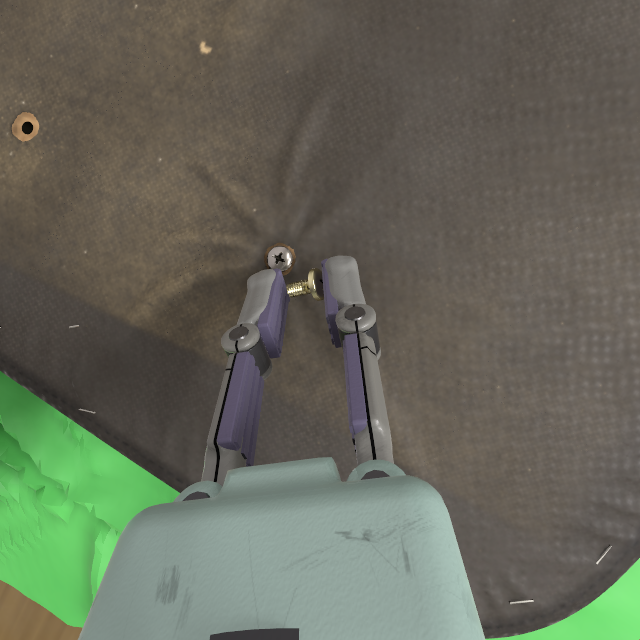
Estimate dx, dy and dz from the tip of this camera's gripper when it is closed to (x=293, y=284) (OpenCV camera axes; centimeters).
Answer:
(-0.5, -0.8, 1.3)

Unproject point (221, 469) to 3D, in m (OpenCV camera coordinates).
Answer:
(-0.022, 0.033, 0.078)

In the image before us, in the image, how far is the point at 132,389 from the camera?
0.186 m

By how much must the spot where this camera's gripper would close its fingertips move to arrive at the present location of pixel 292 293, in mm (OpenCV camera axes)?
(-5, -5, 13)

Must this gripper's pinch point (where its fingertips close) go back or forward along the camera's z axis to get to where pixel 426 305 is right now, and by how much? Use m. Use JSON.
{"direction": "forward", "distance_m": 0.038}

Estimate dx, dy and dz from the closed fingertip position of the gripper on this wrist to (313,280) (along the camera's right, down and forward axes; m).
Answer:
(0.003, -0.009, 0.005)

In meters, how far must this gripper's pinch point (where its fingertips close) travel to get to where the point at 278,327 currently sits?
0.015

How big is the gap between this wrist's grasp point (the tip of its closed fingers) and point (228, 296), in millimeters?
63

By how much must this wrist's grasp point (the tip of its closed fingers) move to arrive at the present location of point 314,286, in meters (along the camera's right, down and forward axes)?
(0.004, -0.007, 0.005)

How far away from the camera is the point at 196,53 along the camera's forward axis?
0.175m

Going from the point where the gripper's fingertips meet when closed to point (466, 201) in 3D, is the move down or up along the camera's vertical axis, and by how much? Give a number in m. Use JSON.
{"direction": "up", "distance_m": 0.048}

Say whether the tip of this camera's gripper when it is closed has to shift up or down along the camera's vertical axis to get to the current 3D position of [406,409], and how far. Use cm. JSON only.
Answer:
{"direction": "down", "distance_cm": 4.9}

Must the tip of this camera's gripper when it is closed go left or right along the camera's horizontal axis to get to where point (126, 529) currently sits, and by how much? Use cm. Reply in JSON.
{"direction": "left", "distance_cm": 2.6}

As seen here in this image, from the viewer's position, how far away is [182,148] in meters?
0.178

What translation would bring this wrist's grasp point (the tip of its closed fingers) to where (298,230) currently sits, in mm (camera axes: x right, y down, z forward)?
(-5, -37, 44)

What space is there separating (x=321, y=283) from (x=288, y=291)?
1.5cm

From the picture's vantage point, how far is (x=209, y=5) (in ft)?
0.571

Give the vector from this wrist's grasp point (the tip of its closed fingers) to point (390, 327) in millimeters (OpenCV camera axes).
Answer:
(39, 10, 41)
